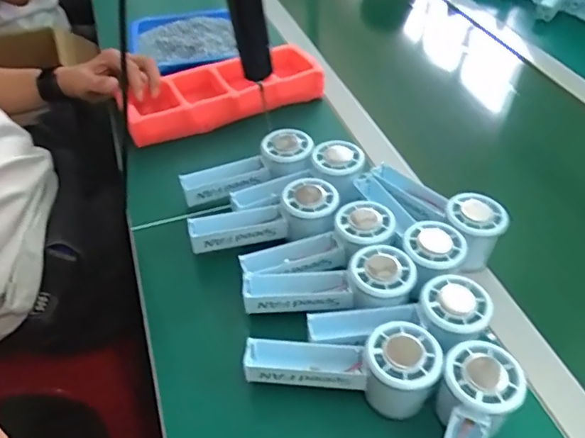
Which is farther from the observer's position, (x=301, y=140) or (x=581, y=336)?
(x=581, y=336)

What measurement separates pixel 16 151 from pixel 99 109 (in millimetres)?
167

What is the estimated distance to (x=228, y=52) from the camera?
852mm

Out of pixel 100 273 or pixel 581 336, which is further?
pixel 581 336

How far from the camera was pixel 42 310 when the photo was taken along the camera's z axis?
66.5cm

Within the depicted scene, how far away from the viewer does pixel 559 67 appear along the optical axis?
0.827 metres

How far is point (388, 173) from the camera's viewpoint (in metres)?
0.582

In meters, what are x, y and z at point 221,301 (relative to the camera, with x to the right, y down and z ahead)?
(-0.072, 0.084, 0.531)

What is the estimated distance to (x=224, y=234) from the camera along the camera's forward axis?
1.719 ft

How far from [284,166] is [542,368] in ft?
1.053

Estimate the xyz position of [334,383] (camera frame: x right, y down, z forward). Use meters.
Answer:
(0.033, 0.132, 0.417)

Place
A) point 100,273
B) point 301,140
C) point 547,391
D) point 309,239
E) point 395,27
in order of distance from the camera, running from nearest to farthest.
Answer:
1. point 547,391
2. point 309,239
3. point 301,140
4. point 100,273
5. point 395,27

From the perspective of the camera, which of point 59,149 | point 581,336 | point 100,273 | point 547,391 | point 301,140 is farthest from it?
point 581,336

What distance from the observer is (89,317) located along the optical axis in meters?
0.697

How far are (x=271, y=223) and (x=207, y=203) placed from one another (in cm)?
9.5

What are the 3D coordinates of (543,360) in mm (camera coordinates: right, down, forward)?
(222, 125, 461)

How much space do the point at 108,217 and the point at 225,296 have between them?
240 millimetres

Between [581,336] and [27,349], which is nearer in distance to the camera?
[27,349]

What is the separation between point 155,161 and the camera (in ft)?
2.144

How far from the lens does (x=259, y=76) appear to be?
54.2cm

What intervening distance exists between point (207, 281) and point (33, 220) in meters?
0.273

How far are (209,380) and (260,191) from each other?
0.665ft

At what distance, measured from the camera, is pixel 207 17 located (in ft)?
2.951
